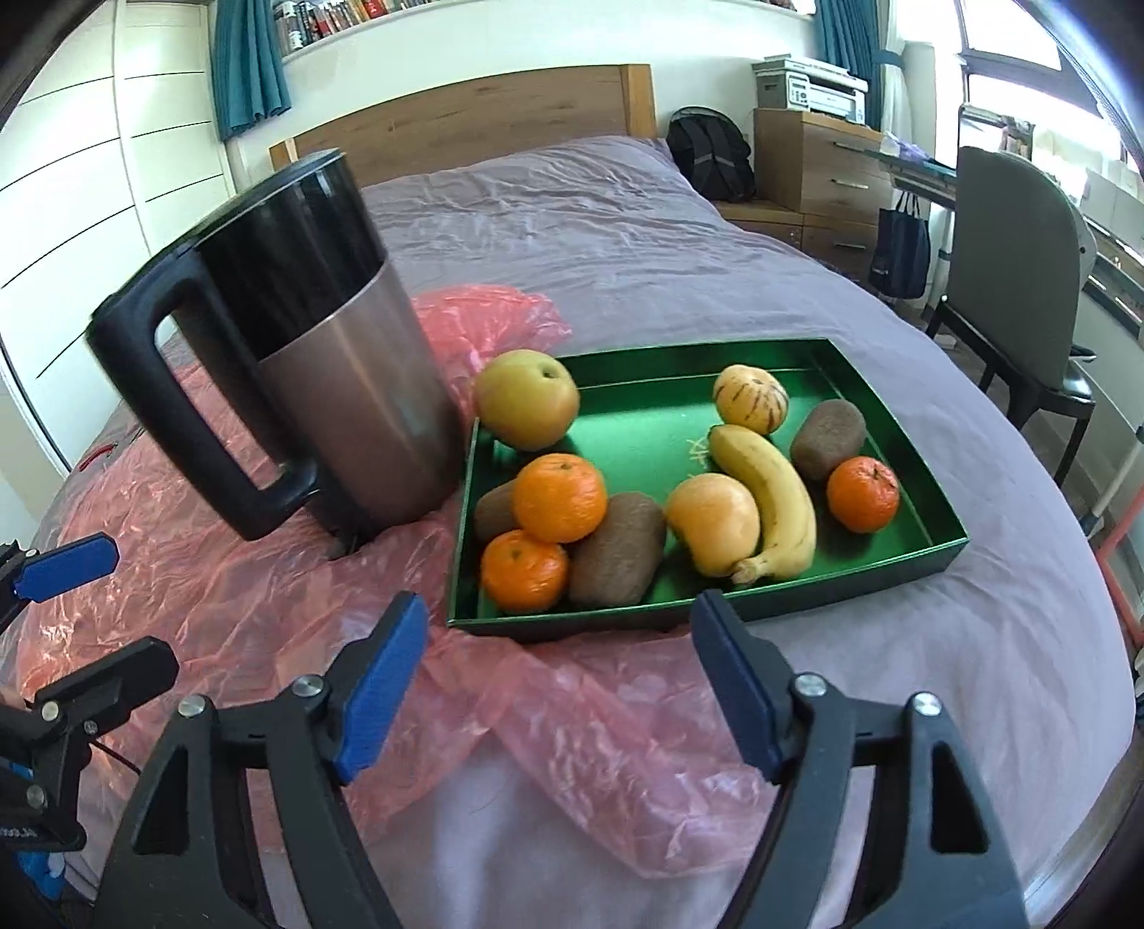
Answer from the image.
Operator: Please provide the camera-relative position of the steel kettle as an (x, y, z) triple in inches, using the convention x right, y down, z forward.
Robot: [-4.4, -1.9, 8.2]
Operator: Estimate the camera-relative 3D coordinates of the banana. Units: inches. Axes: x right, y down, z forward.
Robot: [4.4, 0.4, 8.4]
